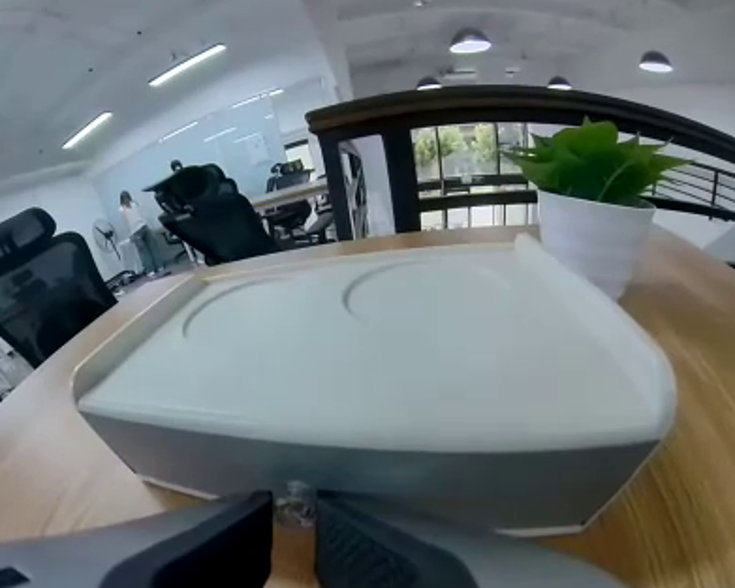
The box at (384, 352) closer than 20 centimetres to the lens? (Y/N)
Y
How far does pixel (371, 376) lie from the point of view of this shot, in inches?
Pixel (371, 376) lies at roughly 3.8 inches from the camera.
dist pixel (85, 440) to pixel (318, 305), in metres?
Going straight from pixel (85, 440) to pixel (318, 305) covers 0.237 metres.
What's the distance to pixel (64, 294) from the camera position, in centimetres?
The distance from the camera to pixel (64, 294) is 66.5 centimetres.
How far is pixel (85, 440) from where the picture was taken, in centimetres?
Pixel (85, 440) has a depth from the camera of 14.0 centimetres.
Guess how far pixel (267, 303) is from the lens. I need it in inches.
The range from the camera to pixel (267, 303) is 6.2 inches.
